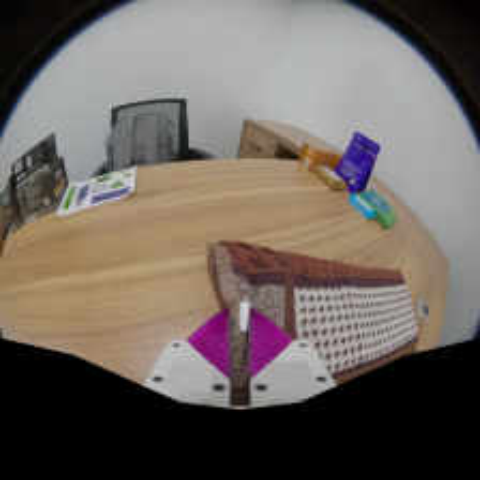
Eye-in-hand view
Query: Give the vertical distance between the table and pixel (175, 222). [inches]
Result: 0.0 in.
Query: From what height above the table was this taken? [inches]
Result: 7.7 in.
